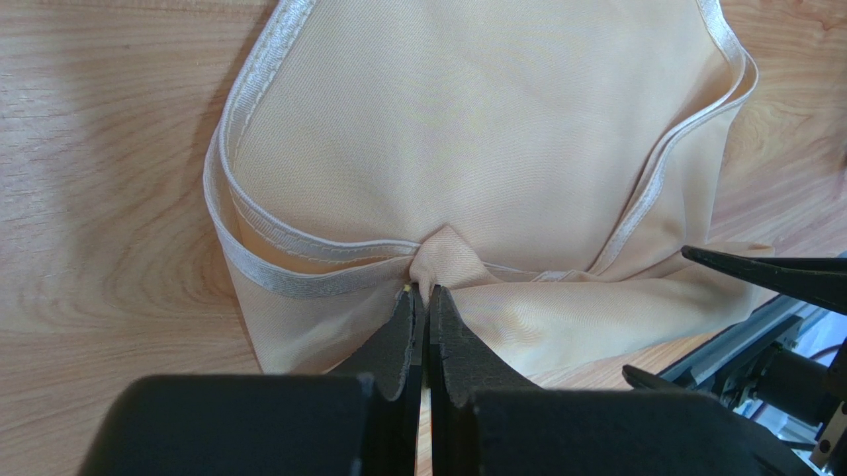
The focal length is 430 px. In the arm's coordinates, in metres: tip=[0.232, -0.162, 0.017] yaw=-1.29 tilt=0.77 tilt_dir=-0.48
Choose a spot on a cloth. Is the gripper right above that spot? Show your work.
Cloth: pixel (468, 144)
Going straight down, the gripper lands at: (408, 283)
Offset right in the picture ≈ 0.026 m
Offset up in the picture ≈ 0.049 m
Picture right, in the arm's axes = (cos(yaw), sin(yaw)) = (cos(-1.29), sin(-1.29)) = (0.277, -0.961)
Picture up, in the arm's axes = (-sin(yaw), cos(yaw)) = (0.961, 0.277)
Move = offset right × picture right + offset up × picture up = 0.026 × (0.277, -0.961) + 0.049 × (0.961, 0.277) = (0.054, -0.011) m
Goal = tip + move = (0.232, -0.162) + (0.054, -0.011) = (0.286, -0.173) m
Distance to move = √(0.054² + (-0.011)²) = 0.055 m
Lined up (within 0.02 m)? 0.055 ≥ 0.02, so no
